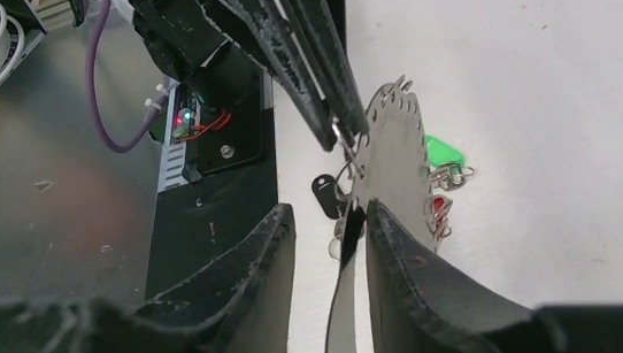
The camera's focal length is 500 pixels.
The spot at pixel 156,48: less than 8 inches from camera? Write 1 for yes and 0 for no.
0

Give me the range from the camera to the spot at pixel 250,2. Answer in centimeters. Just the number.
12.3

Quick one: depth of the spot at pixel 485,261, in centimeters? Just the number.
35.5

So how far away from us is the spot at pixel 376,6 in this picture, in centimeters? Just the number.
53.9

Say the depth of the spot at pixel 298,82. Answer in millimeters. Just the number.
130

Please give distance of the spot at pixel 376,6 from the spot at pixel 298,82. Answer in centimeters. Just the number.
44.8

